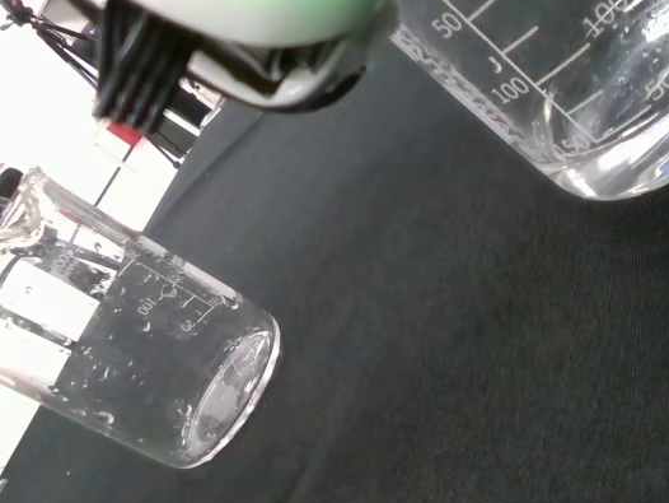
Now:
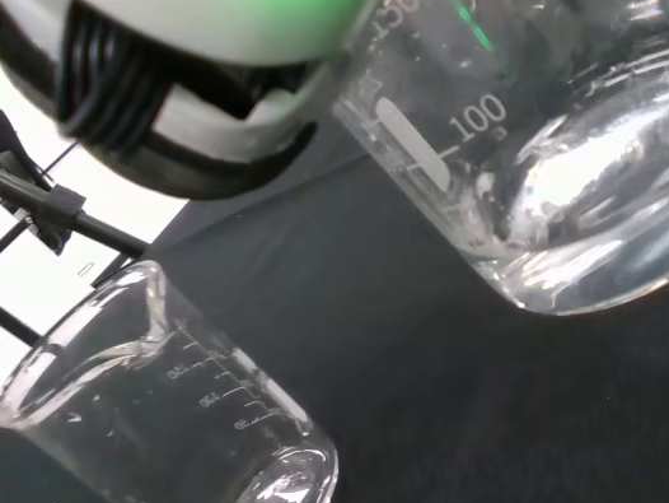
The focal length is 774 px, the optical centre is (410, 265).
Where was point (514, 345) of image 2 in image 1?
[423, 171]
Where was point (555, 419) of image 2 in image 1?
[456, 217]
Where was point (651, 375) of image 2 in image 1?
hidden
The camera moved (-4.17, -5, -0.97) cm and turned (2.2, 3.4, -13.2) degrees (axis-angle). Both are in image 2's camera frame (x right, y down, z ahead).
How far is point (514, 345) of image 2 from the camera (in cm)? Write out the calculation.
Same point in image 1: (423, 171)
Lens distortion: small
With the camera's turn undone = (423, 171) rotated by (-2.2, -3.4, 13.2) degrees = (395, 201)
Parallax in y = 201 − 345 = -144 px
Pixels from centre = 201 − 265 = -64 px
Depth = (focal length × move down − pixels from centre × move ahead) ÷ parallax = (774 × (-5) − (-64) × (-0.97)) ÷ (-144) = (-3870 − 62.08) ÷ (-144) = -3932.08 ÷ (-144) = 27.3 cm
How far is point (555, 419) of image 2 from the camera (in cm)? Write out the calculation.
Same point in image 1: (456, 217)
Lens distortion: small
With the camera's turn undone = (456, 217) rotated by (-2.2, -3.4, 13.2) degrees = (417, 253)
Parallax in y = 253 − 419 = -166 px
Pixels from centre = 253 − 265 = -12 px
Depth = (focal length × move down − pixels from centre × move ahead) ÷ parallax = (774 × (-5) − (-12) × (-0.97)) ÷ (-166) = (-3870 − 11.64) ÷ (-166) = -3881.64 ÷ (-166) = 23.4 cm
